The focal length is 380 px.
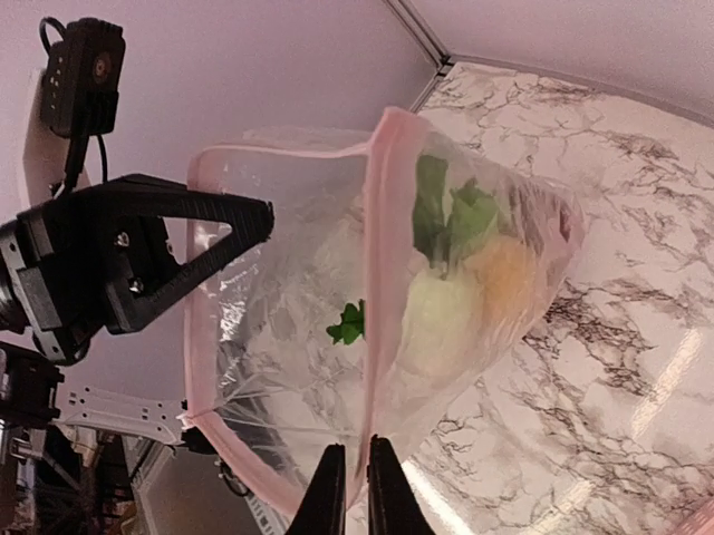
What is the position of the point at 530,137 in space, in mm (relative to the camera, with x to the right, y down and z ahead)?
(254, -176, 475)

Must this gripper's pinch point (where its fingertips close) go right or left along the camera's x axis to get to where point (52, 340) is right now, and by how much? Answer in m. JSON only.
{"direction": "left", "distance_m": 0.121}

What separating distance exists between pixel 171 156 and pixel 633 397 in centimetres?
67.5

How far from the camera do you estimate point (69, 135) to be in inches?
5.03

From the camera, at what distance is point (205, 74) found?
50.8 centimetres

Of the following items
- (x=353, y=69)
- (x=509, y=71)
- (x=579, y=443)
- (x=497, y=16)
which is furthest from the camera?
(x=353, y=69)

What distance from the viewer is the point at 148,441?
0.844 metres

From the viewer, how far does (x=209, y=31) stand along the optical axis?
47.9 cm

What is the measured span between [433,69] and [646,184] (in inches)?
19.55

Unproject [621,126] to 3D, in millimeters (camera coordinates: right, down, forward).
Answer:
(351, -177, 385)

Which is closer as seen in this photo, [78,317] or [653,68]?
[78,317]

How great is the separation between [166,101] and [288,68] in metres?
0.203

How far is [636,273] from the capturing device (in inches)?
12.90

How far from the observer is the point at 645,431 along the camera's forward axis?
0.266 metres

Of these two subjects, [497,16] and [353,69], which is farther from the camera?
[353,69]

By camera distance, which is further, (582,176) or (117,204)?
(582,176)

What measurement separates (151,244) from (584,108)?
53.4 cm

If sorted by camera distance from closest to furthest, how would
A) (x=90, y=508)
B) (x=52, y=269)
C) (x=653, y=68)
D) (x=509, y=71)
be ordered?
(x=52, y=269)
(x=653, y=68)
(x=509, y=71)
(x=90, y=508)

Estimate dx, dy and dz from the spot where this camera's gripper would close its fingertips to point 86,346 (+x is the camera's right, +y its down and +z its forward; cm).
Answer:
(-11.6, -1.6, 4.7)

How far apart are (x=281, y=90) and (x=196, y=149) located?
16.8 centimetres

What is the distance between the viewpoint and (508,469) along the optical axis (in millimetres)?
341

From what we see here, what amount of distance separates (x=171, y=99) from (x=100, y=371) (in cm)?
53.1

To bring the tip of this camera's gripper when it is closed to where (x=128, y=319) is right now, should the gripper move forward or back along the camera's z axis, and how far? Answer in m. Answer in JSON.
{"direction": "forward", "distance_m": 0.056}

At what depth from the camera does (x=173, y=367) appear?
726mm

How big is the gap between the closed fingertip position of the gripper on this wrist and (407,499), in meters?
0.031

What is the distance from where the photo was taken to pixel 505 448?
0.354 m

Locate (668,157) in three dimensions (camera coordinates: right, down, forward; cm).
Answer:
(37.9, -12.6, 33.2)
